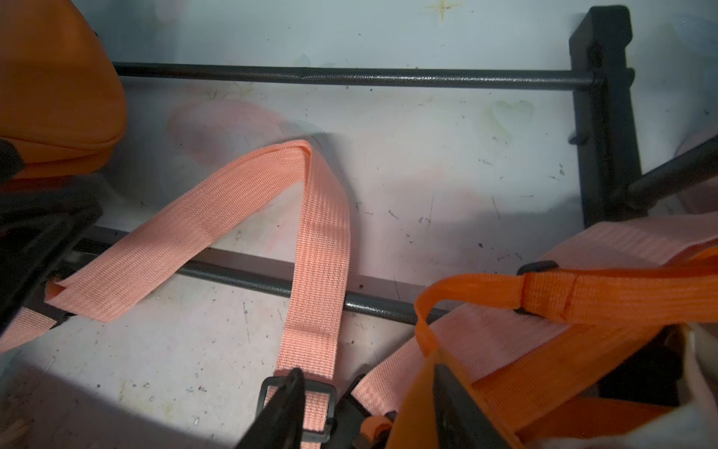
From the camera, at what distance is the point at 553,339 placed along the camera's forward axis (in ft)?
0.416

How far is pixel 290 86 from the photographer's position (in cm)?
25.6

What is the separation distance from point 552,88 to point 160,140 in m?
0.373

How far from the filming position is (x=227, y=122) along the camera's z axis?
0.254 metres

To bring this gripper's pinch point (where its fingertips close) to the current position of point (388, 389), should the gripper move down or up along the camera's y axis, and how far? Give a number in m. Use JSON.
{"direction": "down", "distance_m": 0.039}

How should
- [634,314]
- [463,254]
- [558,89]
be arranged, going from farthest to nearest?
[558,89] > [463,254] > [634,314]

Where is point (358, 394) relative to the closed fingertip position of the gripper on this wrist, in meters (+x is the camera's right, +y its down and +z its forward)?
(-0.003, 0.046, 0.066)

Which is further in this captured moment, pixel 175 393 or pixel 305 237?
pixel 175 393

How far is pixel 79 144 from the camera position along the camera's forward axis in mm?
193

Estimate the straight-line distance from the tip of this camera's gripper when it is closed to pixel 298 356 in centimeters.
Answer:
7.7

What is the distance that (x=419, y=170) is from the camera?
210 mm

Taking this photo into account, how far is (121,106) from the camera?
234 millimetres

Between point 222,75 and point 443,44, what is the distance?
228mm

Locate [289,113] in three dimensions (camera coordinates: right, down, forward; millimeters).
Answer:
(-71, -109, 246)

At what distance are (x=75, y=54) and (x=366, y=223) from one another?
0.914 ft

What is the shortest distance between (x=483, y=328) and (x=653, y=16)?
30.4 centimetres

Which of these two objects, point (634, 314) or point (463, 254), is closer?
point (634, 314)

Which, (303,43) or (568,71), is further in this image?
(303,43)

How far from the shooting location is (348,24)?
0.269 meters

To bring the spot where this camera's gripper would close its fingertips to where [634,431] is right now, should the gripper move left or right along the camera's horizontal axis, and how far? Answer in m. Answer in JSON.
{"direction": "right", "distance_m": 0.109}

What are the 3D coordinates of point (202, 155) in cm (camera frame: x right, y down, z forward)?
(-15.8, -7.1, 24.8)

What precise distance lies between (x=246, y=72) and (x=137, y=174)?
14.6 cm

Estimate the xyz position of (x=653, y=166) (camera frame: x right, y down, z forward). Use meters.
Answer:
(0.215, -0.046, 0.185)

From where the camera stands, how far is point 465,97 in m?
0.224

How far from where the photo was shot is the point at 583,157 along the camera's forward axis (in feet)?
0.625

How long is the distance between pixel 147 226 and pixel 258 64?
191 mm

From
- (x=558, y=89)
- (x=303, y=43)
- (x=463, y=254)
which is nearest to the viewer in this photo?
(x=463, y=254)
